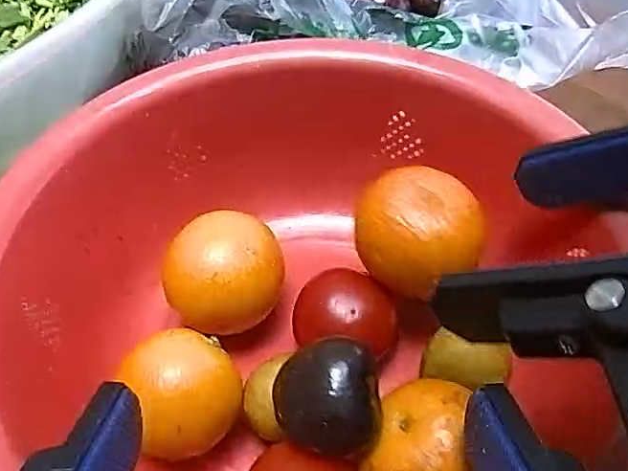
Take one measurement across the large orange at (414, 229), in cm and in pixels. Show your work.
Actual size ≈ 3.7 cm
Edge pixels: (364, 264), (471, 192)
Size in the image = sqrt((471 - 364)^2 + (264 - 192)^2) = 129 px
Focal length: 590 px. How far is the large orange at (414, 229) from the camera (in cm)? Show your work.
Depth = focal length * actual size / size in the image = 590 * 3.7 / 129 = 16.9 cm
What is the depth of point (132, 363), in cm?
15.0
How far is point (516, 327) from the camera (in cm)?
11.0
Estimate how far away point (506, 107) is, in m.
0.182
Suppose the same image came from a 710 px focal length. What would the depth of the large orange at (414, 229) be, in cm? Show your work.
Depth = focal length * actual size / size in the image = 710 * 3.7 / 129 = 20.4 cm
